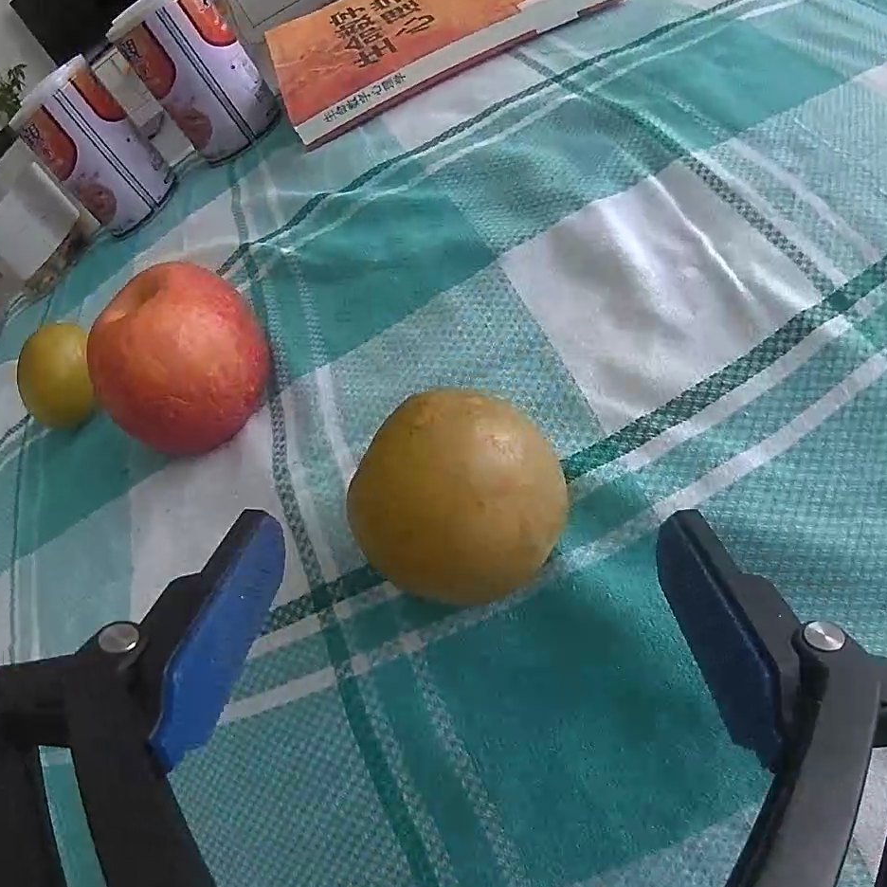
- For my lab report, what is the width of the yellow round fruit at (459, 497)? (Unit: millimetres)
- 45 mm.
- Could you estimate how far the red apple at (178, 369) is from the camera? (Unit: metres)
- 0.168 m.
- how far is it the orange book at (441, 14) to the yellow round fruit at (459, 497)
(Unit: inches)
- 11.2 in.
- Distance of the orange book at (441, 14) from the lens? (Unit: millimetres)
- 287 mm.
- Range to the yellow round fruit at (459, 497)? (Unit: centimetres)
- 11.1 cm.
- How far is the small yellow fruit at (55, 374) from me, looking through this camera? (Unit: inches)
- 8.6 in.
